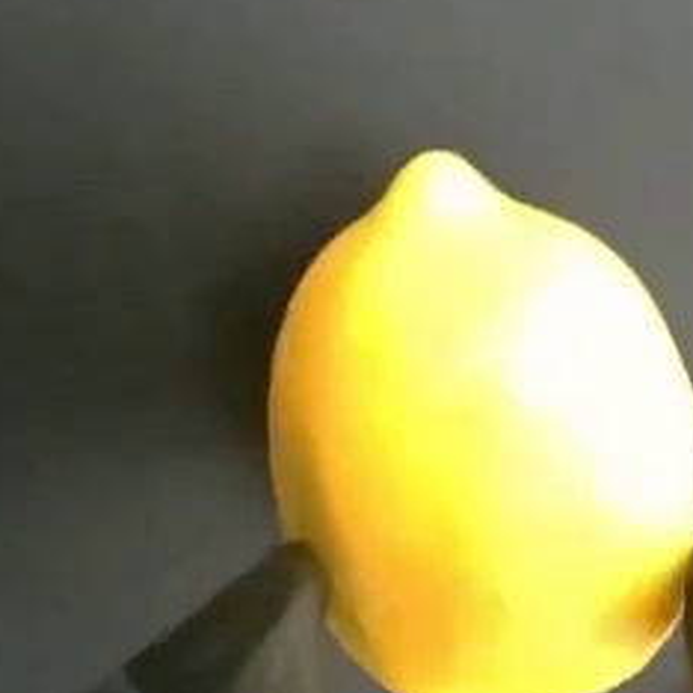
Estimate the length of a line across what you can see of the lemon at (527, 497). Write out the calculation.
True size ≈ 5.7 cm
Opposite edges: (306, 277), (669, 639)
Apparent size = √((669 − 306)² + (639 − 277)²) = 513 px
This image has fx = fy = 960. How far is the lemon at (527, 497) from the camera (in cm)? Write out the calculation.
Depth = focal length × true size / apparent size = 960 × 5.7 / 513 = 10.7 cm
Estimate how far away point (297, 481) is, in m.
0.109
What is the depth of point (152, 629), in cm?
13.6
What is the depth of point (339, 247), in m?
0.106
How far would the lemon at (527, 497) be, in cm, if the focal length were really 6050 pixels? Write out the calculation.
Depth = focal length × true size / apparent size = 6050 × 5.7 / 513 = 67.2 cm
